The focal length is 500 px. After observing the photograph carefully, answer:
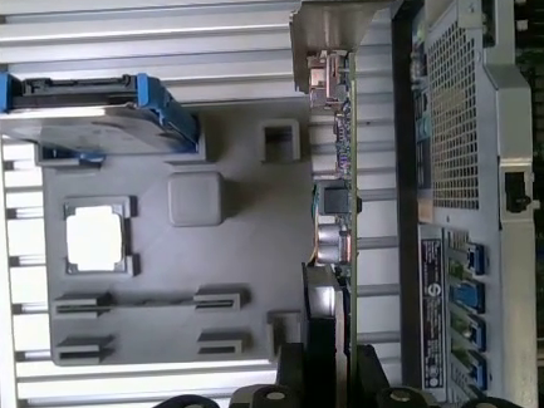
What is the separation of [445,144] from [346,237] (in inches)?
7.27

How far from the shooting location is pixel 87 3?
410 millimetres

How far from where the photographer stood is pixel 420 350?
1.265 ft

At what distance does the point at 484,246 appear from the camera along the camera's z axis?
0.829ft

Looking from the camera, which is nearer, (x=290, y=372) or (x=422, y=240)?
(x=290, y=372)

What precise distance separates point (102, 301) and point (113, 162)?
11.1 centimetres

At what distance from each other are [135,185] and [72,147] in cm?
6.0

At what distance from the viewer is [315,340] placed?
0.149 m

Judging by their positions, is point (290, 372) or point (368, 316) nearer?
point (290, 372)

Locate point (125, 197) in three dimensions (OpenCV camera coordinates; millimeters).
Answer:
(-115, -5, 395)

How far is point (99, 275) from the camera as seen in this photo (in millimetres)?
396

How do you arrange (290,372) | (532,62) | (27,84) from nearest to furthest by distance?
(290,372) < (27,84) < (532,62)

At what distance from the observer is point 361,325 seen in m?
0.405

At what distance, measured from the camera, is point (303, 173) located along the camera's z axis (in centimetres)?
40.0

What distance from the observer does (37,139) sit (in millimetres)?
328

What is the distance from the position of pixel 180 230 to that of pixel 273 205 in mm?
77

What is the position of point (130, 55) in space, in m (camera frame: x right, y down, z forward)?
(-0.116, -0.121, 0.409)

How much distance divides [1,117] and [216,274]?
0.199 metres

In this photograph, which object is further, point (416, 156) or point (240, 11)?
point (240, 11)

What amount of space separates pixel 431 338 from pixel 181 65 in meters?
0.296

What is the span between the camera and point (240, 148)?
1.312 ft

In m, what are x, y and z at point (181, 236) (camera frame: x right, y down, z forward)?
(-0.072, 0.026, 0.402)

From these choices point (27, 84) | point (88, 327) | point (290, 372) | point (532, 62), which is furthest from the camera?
point (88, 327)
